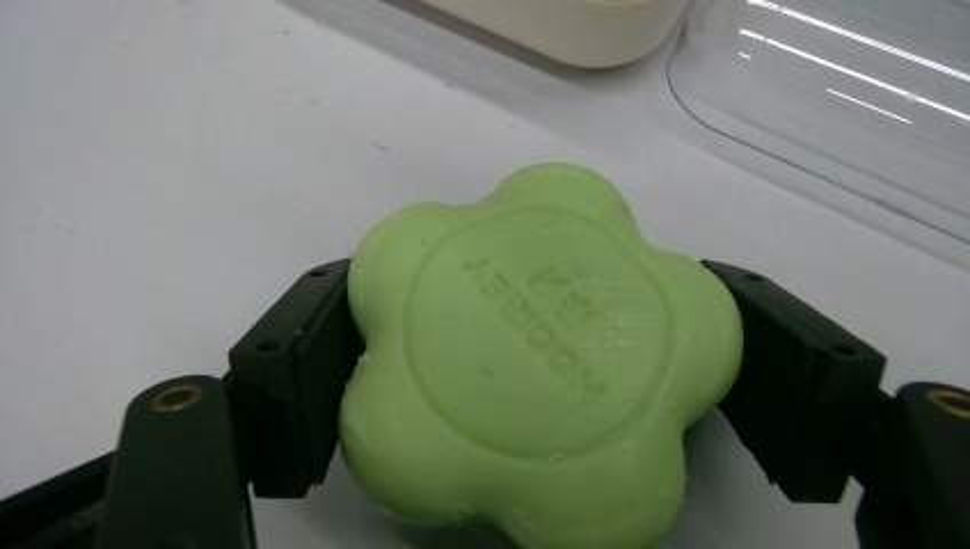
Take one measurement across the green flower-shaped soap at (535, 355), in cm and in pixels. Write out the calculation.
Physical size ≈ 4.9 cm
Opposite edges: (366, 344), (734, 369)
Apparent size = sqrt((734 - 366)^2 + (369 - 344)^2) = 369 px
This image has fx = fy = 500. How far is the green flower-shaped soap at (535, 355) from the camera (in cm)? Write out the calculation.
Distance = focal length * physical size / apparent size = 500 * 4.9 / 369 = 6.6 cm
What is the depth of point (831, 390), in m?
0.07
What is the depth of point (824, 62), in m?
0.14
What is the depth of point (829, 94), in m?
0.14
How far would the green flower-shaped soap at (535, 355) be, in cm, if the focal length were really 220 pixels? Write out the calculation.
Distance = focal length * physical size / apparent size = 220 * 4.9 / 369 = 2.9 cm
